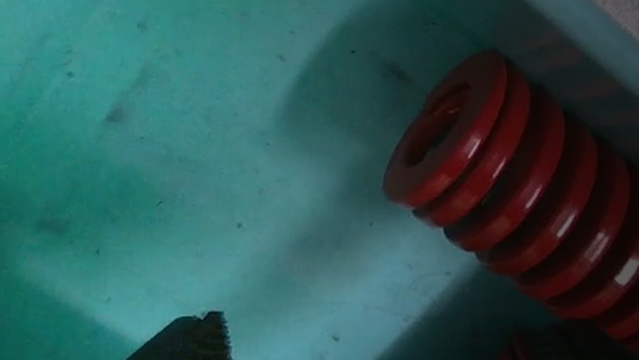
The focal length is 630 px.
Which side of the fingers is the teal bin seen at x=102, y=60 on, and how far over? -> 2.0 inches left or so.
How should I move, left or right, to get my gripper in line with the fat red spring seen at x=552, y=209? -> Should be right.
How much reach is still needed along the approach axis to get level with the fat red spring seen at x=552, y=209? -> Roughly 0.2 inches ahead of the tips.
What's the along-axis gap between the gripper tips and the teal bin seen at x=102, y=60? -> About 1.3 inches, forward only.
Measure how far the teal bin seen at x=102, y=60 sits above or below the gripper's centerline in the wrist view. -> Offset is 1.4 inches up.
